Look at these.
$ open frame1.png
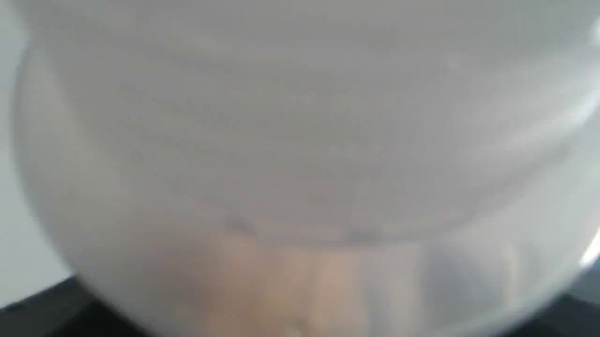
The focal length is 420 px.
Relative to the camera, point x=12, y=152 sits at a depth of 9 inches.
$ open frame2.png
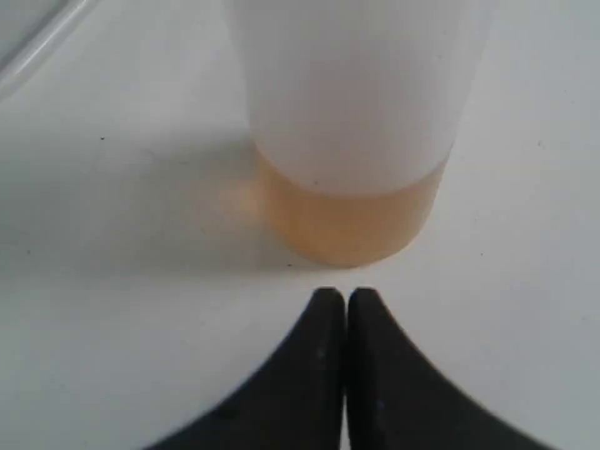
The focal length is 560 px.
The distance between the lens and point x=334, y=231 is 8 inches.
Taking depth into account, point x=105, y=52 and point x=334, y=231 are 6 inches apart.
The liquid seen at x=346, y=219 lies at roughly 7 inches from the camera.
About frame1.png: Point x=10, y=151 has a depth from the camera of 9 inches.
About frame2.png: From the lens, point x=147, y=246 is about 9 inches away.
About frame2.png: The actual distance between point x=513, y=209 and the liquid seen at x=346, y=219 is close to 4 inches.
